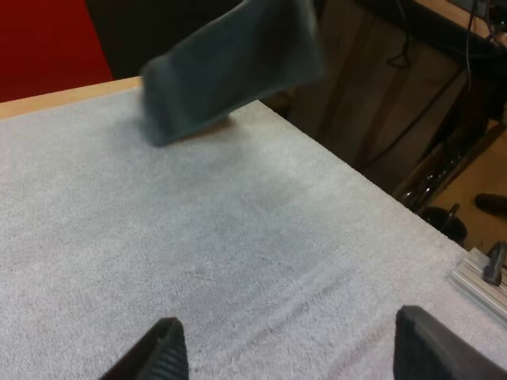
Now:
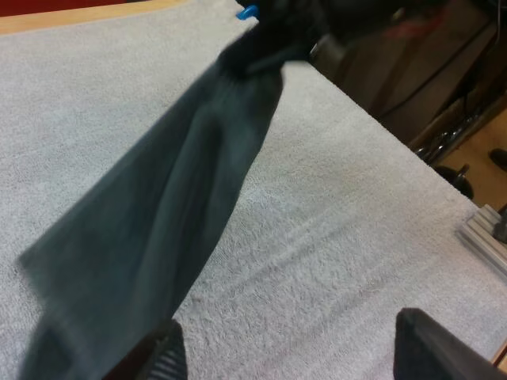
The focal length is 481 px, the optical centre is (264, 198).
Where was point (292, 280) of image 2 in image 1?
[289, 341]
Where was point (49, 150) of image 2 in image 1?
[43, 229]
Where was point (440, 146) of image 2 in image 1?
[428, 189]
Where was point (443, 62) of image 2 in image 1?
[421, 110]
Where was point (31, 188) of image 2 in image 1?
[26, 269]
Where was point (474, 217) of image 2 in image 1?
[463, 261]
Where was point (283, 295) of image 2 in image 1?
[280, 358]
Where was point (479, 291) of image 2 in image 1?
[475, 337]
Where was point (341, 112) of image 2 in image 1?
[325, 168]
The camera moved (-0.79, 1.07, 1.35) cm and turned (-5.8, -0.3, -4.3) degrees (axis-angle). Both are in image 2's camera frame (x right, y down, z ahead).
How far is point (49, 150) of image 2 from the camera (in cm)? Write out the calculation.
In image 1: (43, 229)
Lens distortion: small
Corrected for the turn = (43, 229) rotated by (5.8, 0.3, 4.3) degrees = (46, 164)
Parallax in y = 164 - 150 = 14 px
Pixels from centre = 164 - 198 = -34 px
Depth = (focal length * move down - pixels from centre * move ahead) / parallax = (481 * 1.07 - (-34) * 1.35) / 14 = (514.67 - (-45.9)) / 14 = 560.57 / 14 = 40.0 cm
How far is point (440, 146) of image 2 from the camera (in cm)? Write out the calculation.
In image 1: (428, 189)
Lens distortion: small
Corrected for the turn = (428, 189) rotated by (5.8, 0.3, 4.3) degrees = (434, 153)
Parallax in y = 153 - 146 = 7 px, too small to triangulate
Depth by eye: about 96.1 cm
